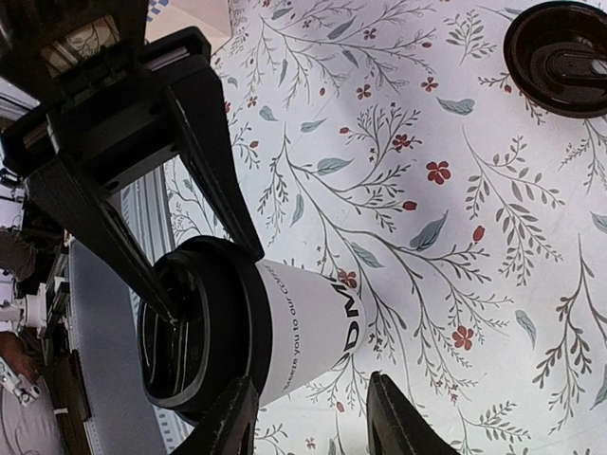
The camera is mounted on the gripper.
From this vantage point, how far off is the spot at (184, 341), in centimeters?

11.9 cm.

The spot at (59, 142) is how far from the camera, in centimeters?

9.3 cm.

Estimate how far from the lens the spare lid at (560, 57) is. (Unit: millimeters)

145 mm.

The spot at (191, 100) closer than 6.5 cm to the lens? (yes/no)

No.

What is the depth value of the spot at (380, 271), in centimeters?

20.8 cm.

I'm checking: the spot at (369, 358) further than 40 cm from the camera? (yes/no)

No.

